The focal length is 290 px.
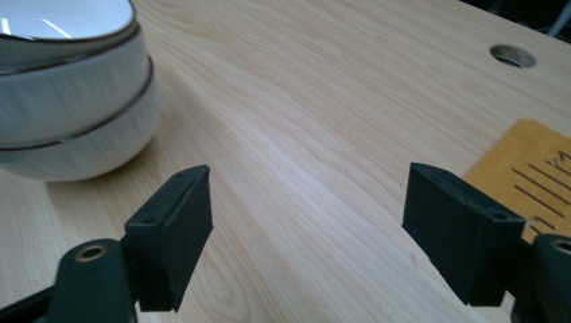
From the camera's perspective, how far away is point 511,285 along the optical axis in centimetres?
6.7

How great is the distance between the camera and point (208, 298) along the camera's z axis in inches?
6.56

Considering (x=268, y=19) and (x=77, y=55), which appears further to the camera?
(x=268, y=19)

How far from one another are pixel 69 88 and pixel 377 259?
0.631 ft

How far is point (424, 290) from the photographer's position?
17.3 centimetres

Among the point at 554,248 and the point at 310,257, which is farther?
the point at 310,257

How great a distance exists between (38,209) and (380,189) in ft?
0.781

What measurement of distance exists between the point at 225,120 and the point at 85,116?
0.117 meters

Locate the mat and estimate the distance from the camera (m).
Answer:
(531, 167), 0.229 m

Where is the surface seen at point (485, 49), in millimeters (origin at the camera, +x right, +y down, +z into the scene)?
(237, -133, 343)

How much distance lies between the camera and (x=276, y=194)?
0.689 ft

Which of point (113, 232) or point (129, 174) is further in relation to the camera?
point (129, 174)

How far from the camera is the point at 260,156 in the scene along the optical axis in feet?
0.758

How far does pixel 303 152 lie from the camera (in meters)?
0.235

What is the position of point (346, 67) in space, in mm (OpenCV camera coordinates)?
(65, -99, 310)

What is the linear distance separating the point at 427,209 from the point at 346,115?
188 millimetres

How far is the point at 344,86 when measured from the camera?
0.949 ft

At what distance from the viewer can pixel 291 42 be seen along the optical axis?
1.106 feet

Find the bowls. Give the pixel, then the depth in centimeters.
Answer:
(68, 86), 13.6 centimeters
